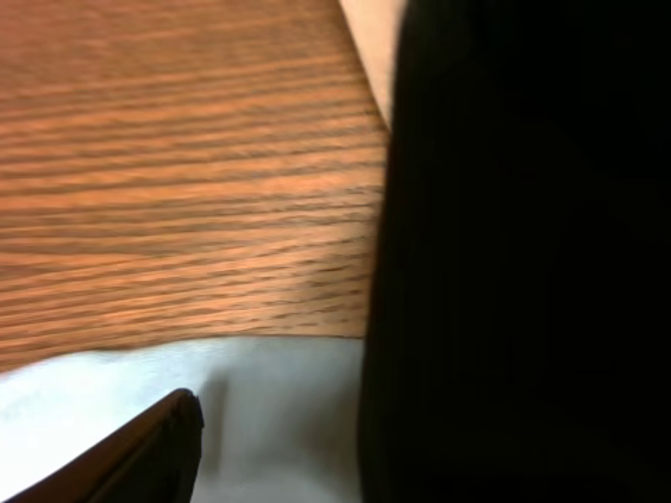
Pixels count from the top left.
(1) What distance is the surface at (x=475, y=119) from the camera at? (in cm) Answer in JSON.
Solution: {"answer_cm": 11.9}
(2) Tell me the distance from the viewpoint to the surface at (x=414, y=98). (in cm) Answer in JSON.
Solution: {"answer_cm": 12.1}
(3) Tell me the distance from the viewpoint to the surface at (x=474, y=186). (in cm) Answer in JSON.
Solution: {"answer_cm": 11.7}
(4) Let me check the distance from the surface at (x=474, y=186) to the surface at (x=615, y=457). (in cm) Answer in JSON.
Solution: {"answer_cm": 7.3}
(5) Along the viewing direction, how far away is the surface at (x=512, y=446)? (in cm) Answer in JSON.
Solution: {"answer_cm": 7.7}
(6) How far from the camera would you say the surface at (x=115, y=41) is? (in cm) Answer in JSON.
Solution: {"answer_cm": 12.9}
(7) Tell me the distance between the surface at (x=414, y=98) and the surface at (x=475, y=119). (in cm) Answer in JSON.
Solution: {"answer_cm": 1.7}
